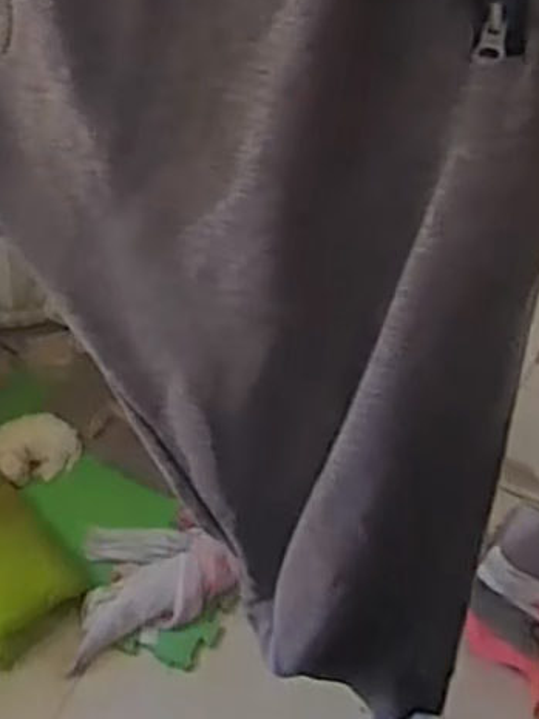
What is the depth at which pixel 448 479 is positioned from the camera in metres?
0.479

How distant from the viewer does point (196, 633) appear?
1.592m

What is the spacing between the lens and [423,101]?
30.1cm

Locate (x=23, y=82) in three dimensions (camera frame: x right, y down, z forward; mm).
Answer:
(-94, -106, 327)

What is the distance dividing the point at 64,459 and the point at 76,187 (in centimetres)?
139.8

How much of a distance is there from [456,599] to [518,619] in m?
1.193

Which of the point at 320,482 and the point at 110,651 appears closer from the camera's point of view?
the point at 320,482

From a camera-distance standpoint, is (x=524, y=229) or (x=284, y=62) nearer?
(x=284, y=62)

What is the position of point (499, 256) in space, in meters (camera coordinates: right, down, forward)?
(0.084, -0.039, 0.340)

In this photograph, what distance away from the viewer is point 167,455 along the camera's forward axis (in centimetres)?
52.7

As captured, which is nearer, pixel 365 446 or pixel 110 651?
pixel 365 446

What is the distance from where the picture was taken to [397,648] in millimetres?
626

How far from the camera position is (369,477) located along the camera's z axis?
45.8cm

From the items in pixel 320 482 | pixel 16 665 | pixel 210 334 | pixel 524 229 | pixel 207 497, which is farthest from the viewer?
pixel 16 665

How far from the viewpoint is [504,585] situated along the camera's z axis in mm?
1702

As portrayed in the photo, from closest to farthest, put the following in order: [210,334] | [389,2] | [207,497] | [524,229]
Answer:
[389,2]
[524,229]
[210,334]
[207,497]

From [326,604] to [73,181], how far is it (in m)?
0.307

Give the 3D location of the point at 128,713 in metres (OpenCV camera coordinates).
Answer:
(-0.231, 0.562, 1.533)

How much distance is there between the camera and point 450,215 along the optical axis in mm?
328

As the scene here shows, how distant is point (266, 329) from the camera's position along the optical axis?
0.412m

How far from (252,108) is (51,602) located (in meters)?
1.363

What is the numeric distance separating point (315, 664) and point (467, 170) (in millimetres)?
427

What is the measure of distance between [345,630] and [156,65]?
40.4 cm
